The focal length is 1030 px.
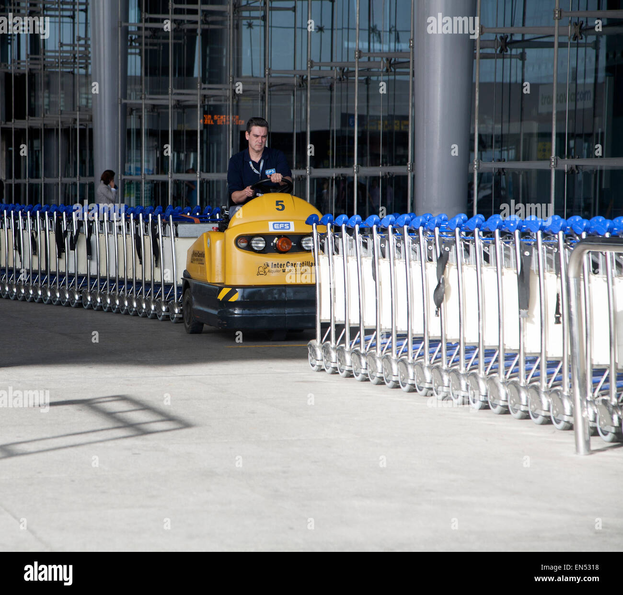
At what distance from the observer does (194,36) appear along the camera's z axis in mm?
22766

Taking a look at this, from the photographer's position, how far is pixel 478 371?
21.5 feet

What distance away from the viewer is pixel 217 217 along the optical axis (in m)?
13.2

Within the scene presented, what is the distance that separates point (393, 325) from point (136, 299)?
19.0 feet

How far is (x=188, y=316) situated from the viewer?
10945 mm

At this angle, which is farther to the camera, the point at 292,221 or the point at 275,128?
the point at 275,128

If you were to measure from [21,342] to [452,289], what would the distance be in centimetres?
510

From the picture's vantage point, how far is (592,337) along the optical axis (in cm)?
561

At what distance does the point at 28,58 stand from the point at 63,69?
1530mm

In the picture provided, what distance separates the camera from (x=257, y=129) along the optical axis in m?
9.84

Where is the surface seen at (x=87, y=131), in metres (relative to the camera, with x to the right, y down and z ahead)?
(-6.27, -4.65, 28.92)

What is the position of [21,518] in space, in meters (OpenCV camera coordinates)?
(-1.17, 0.89, 4.15)

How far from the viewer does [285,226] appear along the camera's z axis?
9.61 m

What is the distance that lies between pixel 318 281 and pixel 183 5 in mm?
15638

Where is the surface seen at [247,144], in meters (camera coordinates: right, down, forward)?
(-1.39, -3.30, 22.23)

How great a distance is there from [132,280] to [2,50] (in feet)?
80.6

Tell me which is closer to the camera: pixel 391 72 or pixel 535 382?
pixel 535 382

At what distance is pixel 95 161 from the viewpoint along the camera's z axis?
77.2 ft

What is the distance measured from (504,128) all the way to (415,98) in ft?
9.50

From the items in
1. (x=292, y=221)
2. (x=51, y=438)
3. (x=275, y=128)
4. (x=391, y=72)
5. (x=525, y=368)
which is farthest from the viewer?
(x=275, y=128)

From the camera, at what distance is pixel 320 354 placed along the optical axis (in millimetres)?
8242

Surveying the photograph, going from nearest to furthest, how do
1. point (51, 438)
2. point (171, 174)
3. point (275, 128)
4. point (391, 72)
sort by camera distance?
point (51, 438)
point (391, 72)
point (275, 128)
point (171, 174)

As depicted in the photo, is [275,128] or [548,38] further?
[275,128]
